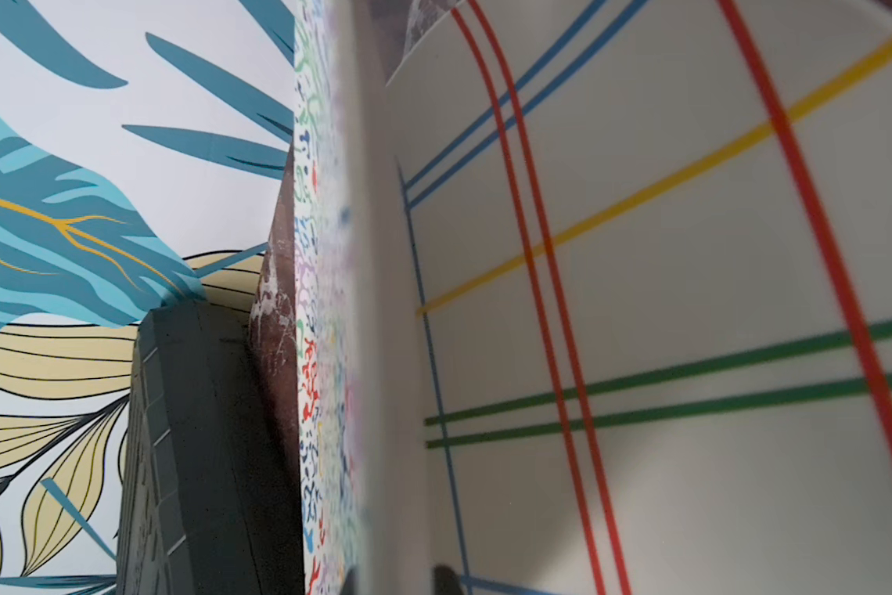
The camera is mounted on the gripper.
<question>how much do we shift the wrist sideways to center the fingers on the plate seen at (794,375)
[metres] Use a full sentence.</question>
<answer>The horizontal offset in the image from the tool tip to the plate seen at (794,375) is 0.07 m right.</answer>
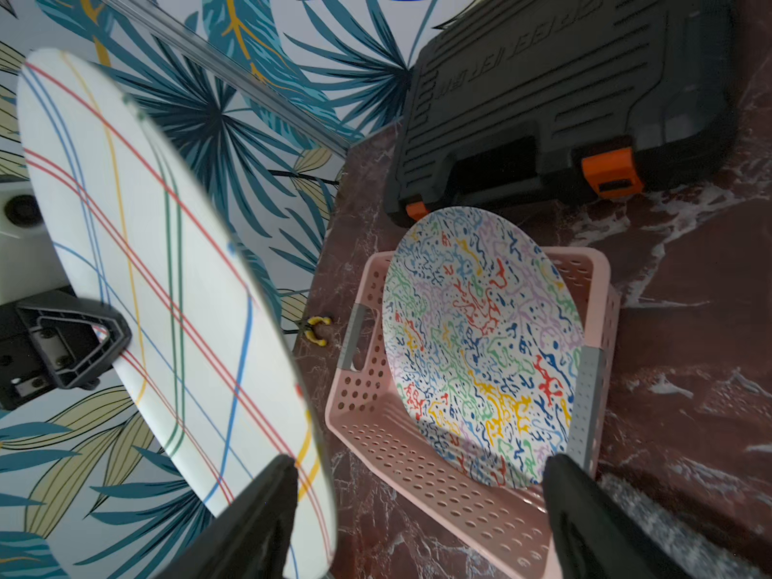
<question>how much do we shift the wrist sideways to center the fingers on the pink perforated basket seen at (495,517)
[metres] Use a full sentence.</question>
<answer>The horizontal offset in the image from the tool tip to the pink perforated basket seen at (495,517) is 0.06 m right.</answer>
